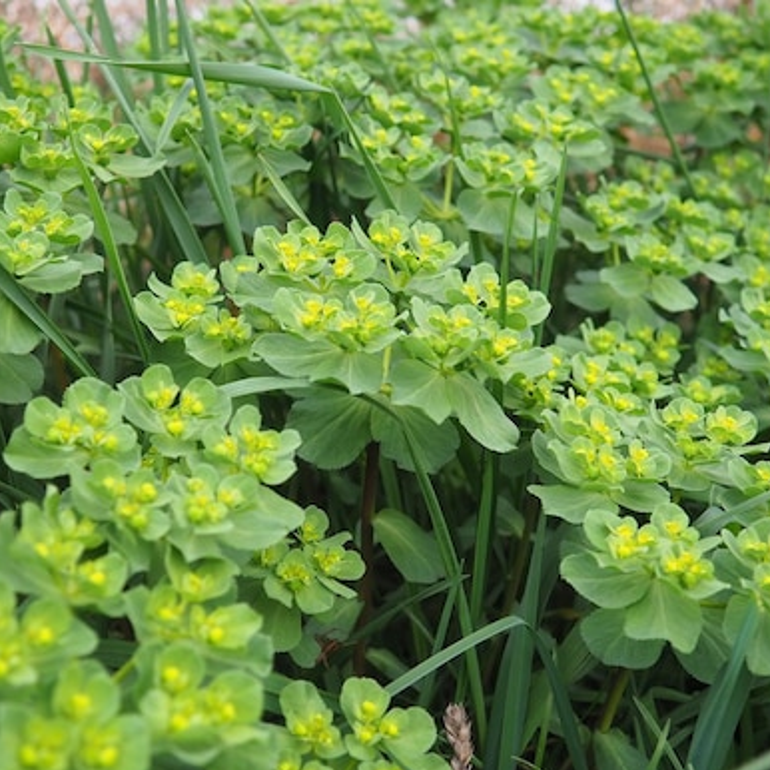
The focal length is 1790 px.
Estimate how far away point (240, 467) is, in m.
0.39
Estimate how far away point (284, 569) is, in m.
0.41
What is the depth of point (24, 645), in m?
0.34
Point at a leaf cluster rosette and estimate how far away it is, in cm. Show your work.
Location: (364, 334)
Edges: (140, 294), (543, 370)
Apparent size = sqrt((543 - 140)^2 + (370 - 294)^2) = 410 px
Physical size: about 10.0 cm
Depth = focal length * physical size / apparent size = 1790 * 10.0 / 410 = 43.7 cm
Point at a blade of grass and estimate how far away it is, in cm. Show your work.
Location: (248, 78)
Edges: (28, 46), (395, 202)
Apparent size = sqrt((395 - 28)^2 + (202 - 46)^2) = 399 px
Physical size: about 10.5 cm
Depth = focal length * physical size / apparent size = 1790 * 10.5 / 399 = 47.1 cm
